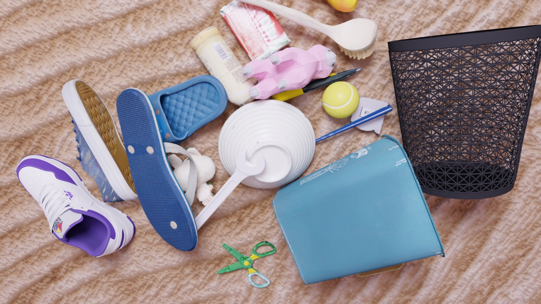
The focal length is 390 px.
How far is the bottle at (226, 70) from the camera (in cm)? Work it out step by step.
Edges: (200, 32), (249, 102)
Actual size across the view: about 15.2 cm
Size in pixels = sqrt((249 - 200)^2 + (102 - 32)^2) = 85 px
Distance from the camera = focal length * actual size / size in pixels = 390 * 15.2 / 85 = 69.7 cm
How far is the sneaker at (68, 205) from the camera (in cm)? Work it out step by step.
Edges: (18, 164), (119, 249)
Actual size across the view: about 23.5 cm
Size in pixels = sqrt((119 - 18)^2 + (249 - 164)^2) = 132 px
Distance from the camera = focal length * actual size / size in pixels = 390 * 23.5 / 132 = 69.4 cm
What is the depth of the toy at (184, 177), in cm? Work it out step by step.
Edges: (179, 145), (203, 205)
Actual size across the view: about 11.9 cm
Size in pixels = sqrt((203 - 179)^2 + (205 - 145)^2) = 65 px
Distance from the camera = focal length * actual size / size in pixels = 390 * 11.9 / 65 = 71.4 cm
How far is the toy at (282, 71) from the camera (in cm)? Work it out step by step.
Edges: (249, 89), (335, 61)
Actual size across the view: about 15.3 cm
Size in pixels = sqrt((335 - 249)^2 + (89 - 61)^2) = 90 px
Distance from the camera = focal length * actual size / size in pixels = 390 * 15.3 / 90 = 66.3 cm
